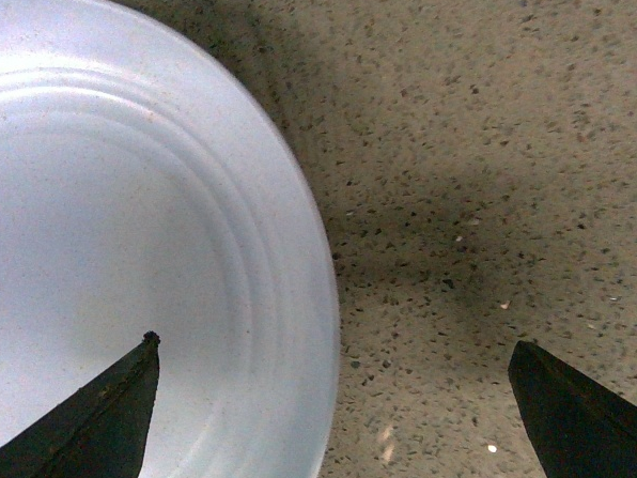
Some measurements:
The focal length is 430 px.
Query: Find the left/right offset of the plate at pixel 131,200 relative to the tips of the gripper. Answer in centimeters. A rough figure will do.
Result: left 6 centimeters
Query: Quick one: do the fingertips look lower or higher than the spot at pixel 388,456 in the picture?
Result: higher
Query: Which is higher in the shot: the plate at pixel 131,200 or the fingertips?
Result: the plate at pixel 131,200
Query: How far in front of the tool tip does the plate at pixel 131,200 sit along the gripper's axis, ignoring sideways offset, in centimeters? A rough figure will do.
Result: roughly 6 centimeters
